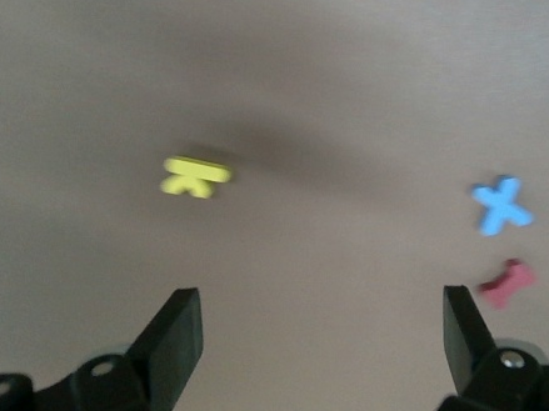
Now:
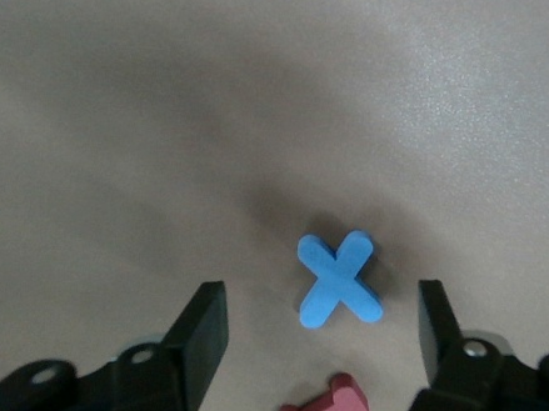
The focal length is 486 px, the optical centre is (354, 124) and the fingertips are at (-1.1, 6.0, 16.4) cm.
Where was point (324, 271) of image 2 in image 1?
[495, 202]
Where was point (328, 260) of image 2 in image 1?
[496, 196]
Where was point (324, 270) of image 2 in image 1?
[495, 202]
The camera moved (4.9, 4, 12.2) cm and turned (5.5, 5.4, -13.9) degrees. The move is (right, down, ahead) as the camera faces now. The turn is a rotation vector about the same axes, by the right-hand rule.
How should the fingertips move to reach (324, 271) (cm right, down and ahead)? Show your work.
Match in image 1: (495, 202)
Lens distortion: small
Corrected for the turn = (495, 202) rotated by (-5.5, -5.4, 13.9) degrees = (421, 275)
Disparity in x = 421 − 324 = 97 px
Pixels from centre = 421 − 354 = 67 px
Depth = (focal length × move right − pixels from centre × move ahead) ÷ disparity = (486 × 4.9 − 67 × 12.2) ÷ 97 = (2381.4 − 817.4) ÷ 97 = 1564 ÷ 97 = 16.1 cm
Right of the camera = (x − centre x) × depth ÷ focal length = (324 − 354) × 16.1 ÷ 486 = -1.0 cm
Down from the camera = (y − centre y) × depth ÷ focal length = (271 − 124) × 16.1 ÷ 486 = 4.9 cm
Offset = (right, down, depth) − fingertips = (-1.0, 4.9, 16.1) − (-1.1, 6.0, 16.4) = (0.1, -1.1, -0.3) cm
Between the fingers? maybe
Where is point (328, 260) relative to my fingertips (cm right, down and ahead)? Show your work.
Match in image 1: (496, 196)
Lens distortion: small
Corrected for the turn = (496, 196) rotated by (-5.5, -5.4, 13.9) degrees = (424, 269)
Disparity in x = 424 − 328 = 96 px
Pixels from centre = 424 − 354 = 70 px
Depth = (focal length × move right − pixels from centre × move ahead) ÷ disparity = (486 × 4.9 − 70 × 12.2) ÷ 96 = (2381.4 − 854) ÷ 96 = 1527.4 ÷ 96 = 15.9 cm
Right of the camera = (x − centre x) × depth ÷ focal length = (328 − 354) × 15.9 ÷ 486 = -0.9 cm
Down from the camera = (y − centre y) × depth ÷ focal length = (260 − 124) × 15.9 ÷ 486 = 4.4 cm
Offset = (right, down, depth) − fingertips = (-0.9, 4.4, 15.9) − (-1.1, 6.0, 16.4) = (0.2, -1.6, -0.5) cm
Between the fingers? maybe
